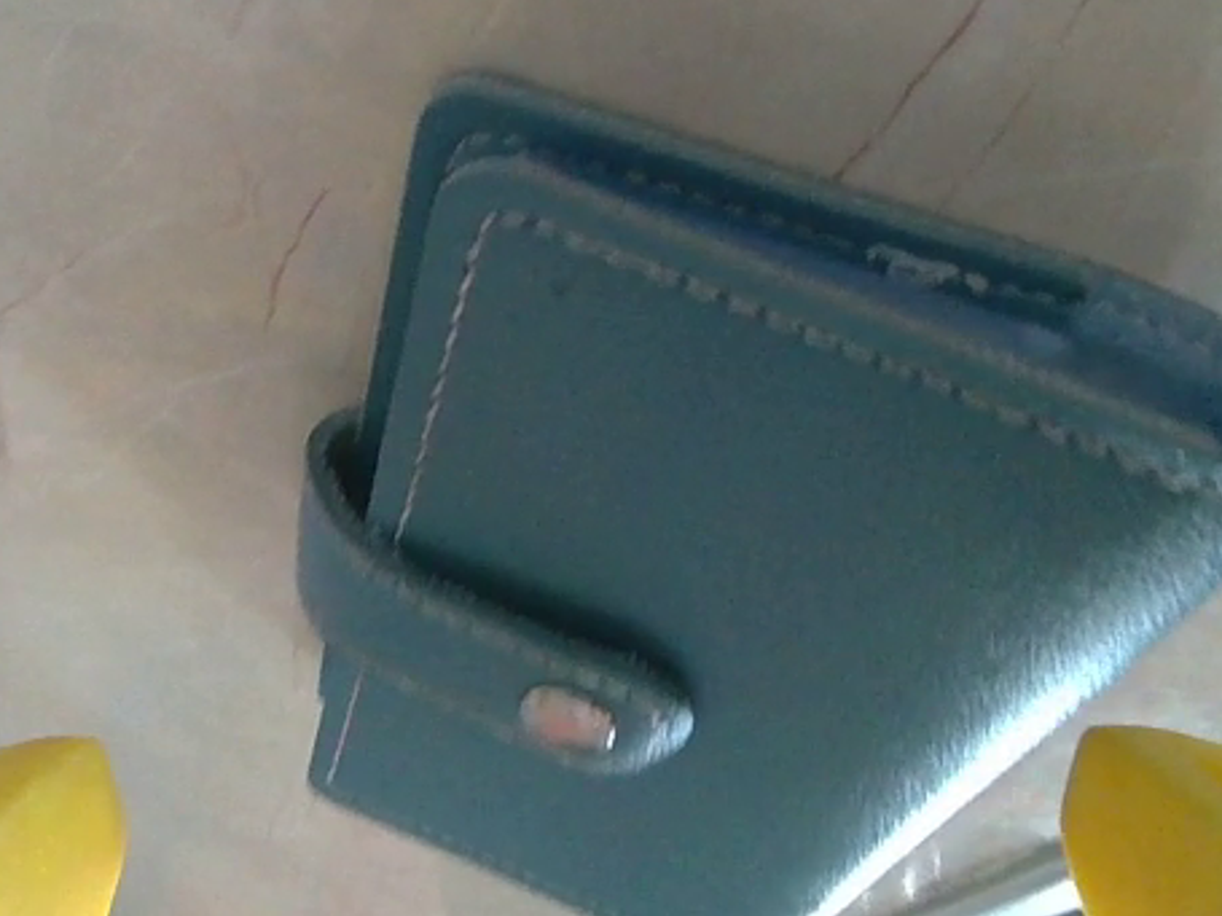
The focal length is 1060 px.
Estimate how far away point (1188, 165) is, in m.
0.082
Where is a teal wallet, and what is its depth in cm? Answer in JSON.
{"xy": [753, 492], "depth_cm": 8.7}
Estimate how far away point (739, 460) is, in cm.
8.6
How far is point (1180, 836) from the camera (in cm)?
7.6
